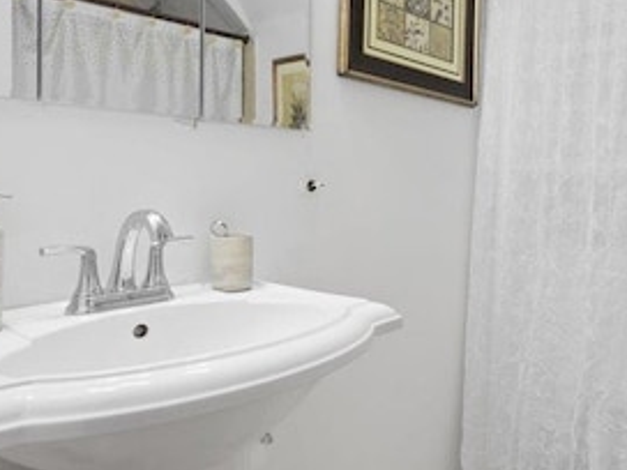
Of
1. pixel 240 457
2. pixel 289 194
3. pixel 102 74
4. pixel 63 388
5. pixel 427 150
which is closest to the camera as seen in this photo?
pixel 63 388

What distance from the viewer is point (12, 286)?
1.07 metres

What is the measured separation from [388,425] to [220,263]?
0.76 meters

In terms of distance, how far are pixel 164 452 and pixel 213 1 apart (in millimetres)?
858

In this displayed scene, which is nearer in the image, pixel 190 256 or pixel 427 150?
pixel 190 256

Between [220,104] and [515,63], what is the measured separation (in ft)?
3.00

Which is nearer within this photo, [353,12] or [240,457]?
[240,457]

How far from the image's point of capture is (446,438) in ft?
5.89

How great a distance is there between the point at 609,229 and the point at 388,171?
0.64 m

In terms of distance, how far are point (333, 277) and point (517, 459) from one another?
2.59 feet

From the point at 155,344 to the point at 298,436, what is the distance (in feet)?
1.77

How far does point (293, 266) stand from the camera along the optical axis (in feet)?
4.53

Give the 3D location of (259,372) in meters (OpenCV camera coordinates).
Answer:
(-0.05, 0.15, 0.70)

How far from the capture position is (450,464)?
5.97ft

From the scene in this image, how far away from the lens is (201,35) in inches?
47.3

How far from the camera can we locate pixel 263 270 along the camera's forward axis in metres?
1.34

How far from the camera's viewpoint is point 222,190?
1255 millimetres

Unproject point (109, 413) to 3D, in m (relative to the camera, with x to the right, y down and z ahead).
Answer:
(-0.18, 0.17, 0.65)

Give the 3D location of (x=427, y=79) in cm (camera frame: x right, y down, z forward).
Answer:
(33, -45, 157)

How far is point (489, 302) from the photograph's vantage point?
1702 mm

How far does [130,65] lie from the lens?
1.13 metres

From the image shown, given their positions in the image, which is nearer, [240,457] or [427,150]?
[240,457]

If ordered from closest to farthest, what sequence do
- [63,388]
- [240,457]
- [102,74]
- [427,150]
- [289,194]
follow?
1. [63,388]
2. [240,457]
3. [102,74]
4. [289,194]
5. [427,150]
